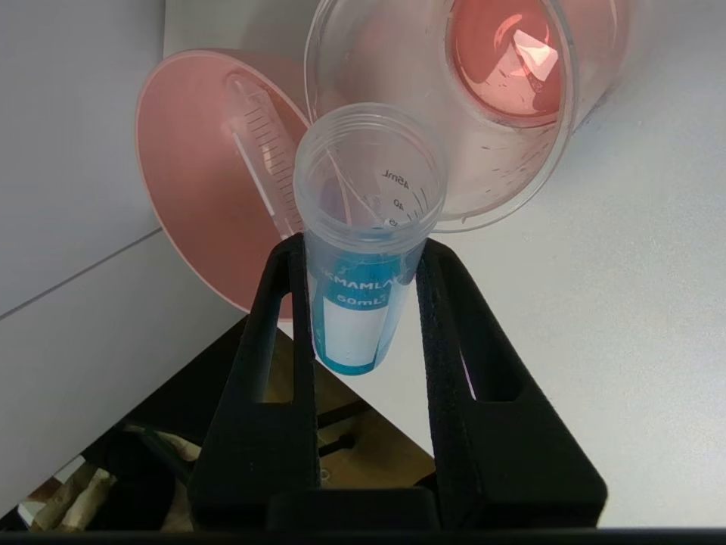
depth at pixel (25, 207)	30 cm.
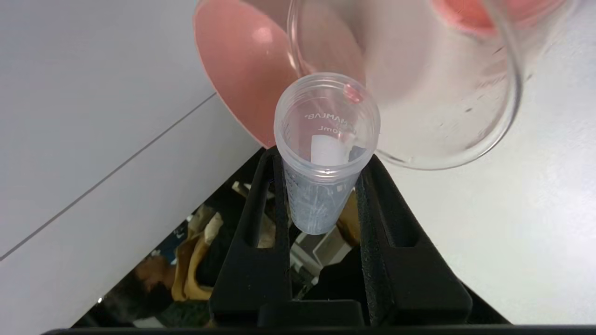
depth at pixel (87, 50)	24 cm.
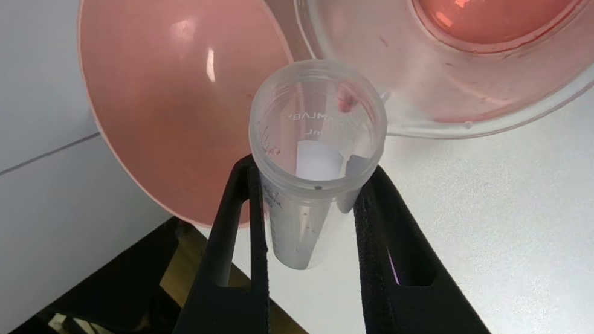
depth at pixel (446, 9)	19 cm.
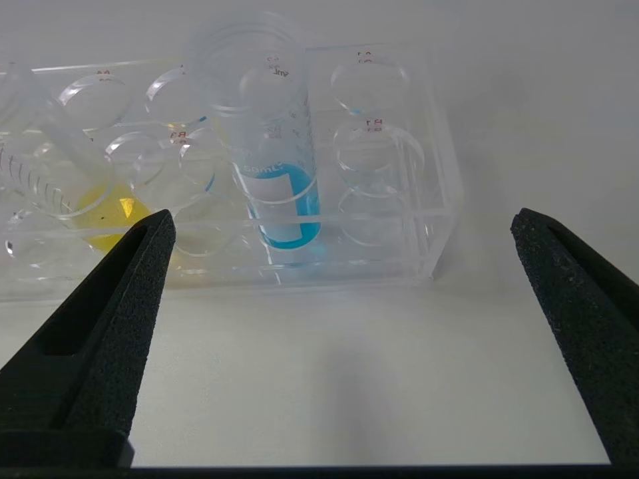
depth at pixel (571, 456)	18 cm.
